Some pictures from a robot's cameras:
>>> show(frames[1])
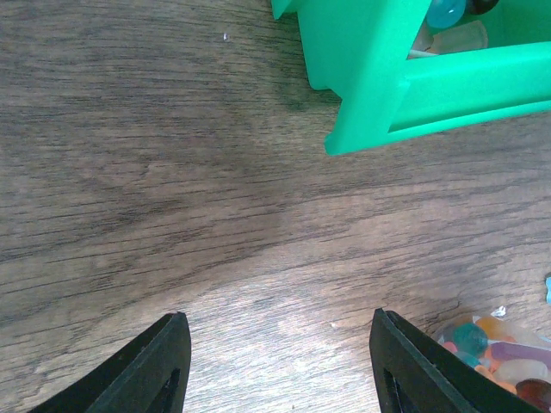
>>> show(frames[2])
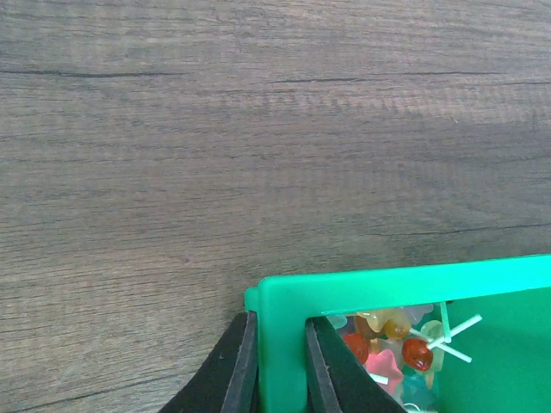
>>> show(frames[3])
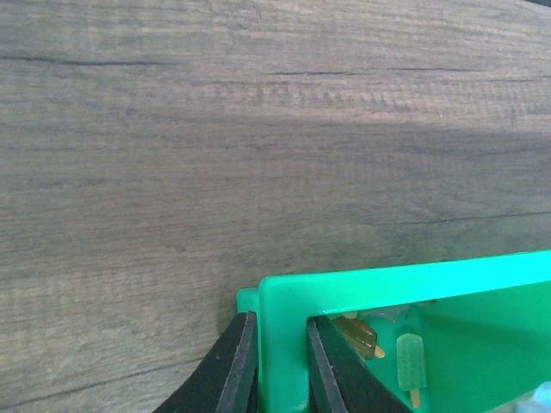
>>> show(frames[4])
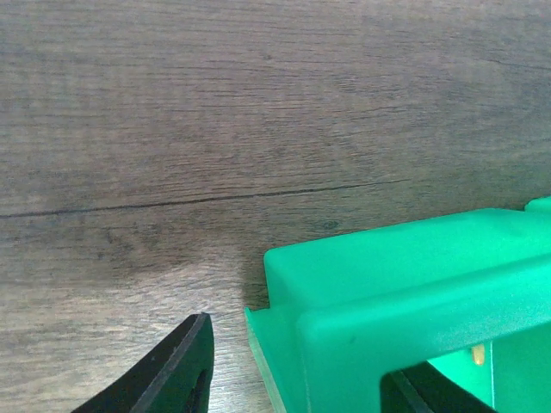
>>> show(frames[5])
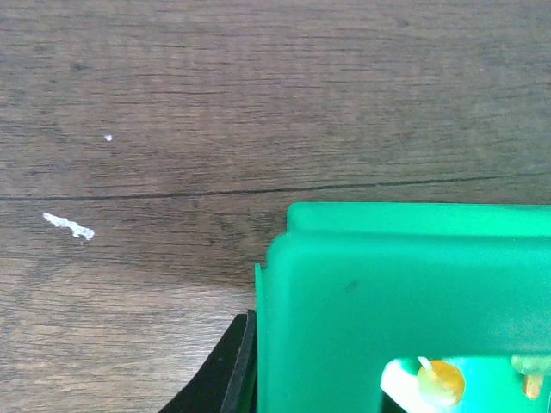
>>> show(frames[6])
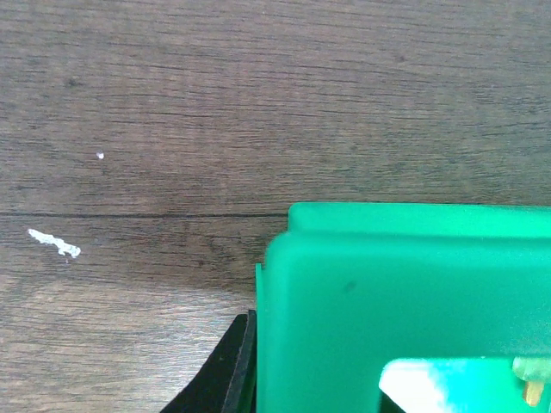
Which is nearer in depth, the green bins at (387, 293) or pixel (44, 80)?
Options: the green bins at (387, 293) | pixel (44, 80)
the green bins at (387, 293)
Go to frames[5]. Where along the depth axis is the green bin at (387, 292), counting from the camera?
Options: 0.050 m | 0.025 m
0.050 m
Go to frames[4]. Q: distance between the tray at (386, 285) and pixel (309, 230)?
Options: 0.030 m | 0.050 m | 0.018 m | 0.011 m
0.050 m
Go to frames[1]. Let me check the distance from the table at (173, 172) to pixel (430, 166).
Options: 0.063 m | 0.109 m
0.109 m
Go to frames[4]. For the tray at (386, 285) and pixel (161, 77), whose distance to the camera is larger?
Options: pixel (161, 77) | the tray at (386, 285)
pixel (161, 77)
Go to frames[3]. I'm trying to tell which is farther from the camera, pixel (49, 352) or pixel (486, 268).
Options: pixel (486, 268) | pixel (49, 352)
pixel (49, 352)
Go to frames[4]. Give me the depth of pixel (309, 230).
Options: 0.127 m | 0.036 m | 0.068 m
0.127 m
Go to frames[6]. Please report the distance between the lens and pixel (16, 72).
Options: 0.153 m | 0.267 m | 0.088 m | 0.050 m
0.088 m
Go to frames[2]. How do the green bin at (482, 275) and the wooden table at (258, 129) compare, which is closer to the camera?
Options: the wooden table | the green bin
the green bin
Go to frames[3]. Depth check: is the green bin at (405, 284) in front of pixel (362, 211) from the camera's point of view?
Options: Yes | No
Yes
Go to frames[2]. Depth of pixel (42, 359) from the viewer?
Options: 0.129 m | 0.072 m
0.129 m
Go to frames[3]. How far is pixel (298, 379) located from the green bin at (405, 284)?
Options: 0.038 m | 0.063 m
0.038 m
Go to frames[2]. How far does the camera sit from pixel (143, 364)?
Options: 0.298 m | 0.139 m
0.139 m
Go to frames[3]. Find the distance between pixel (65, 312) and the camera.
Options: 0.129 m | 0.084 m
0.129 m
